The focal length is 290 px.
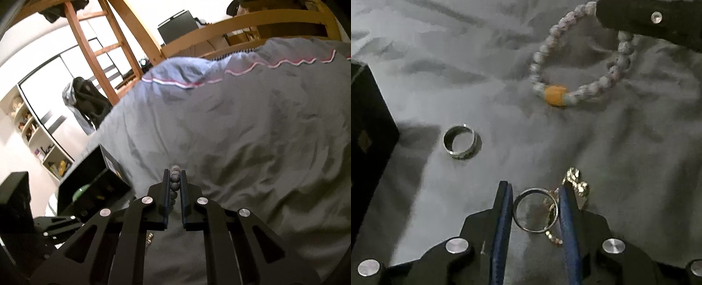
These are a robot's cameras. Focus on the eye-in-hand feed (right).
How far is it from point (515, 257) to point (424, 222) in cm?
5.2

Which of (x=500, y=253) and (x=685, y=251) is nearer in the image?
(x=500, y=253)

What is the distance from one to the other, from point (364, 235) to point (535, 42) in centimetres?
17.2

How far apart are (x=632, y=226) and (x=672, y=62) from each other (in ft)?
0.42

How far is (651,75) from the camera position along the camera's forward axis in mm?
183

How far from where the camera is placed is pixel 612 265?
7.3cm

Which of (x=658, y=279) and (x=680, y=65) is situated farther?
(x=680, y=65)

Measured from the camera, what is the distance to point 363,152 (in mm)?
139

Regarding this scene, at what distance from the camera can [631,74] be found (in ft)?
0.60

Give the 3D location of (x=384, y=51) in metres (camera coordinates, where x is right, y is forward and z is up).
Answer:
(-0.109, 0.193, 0.068)

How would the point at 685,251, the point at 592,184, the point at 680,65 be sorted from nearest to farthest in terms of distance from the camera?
the point at 685,251, the point at 592,184, the point at 680,65

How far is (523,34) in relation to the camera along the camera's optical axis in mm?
202

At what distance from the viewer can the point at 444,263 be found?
0.07 metres

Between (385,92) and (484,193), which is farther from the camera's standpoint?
(385,92)

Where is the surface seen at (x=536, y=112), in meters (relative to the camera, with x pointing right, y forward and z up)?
(0.006, 0.173, 0.018)

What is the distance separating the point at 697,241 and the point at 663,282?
7.2 centimetres

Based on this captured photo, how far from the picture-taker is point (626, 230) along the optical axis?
0.13 meters

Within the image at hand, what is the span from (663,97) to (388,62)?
197 mm

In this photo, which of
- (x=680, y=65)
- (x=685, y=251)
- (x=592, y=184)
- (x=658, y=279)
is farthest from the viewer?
(x=680, y=65)

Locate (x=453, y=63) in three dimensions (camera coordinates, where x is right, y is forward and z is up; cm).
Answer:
(-5.2, 19.3, 5.5)

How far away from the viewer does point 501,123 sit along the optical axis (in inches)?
6.74

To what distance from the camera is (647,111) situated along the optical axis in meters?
0.17

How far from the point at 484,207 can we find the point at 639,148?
93 mm
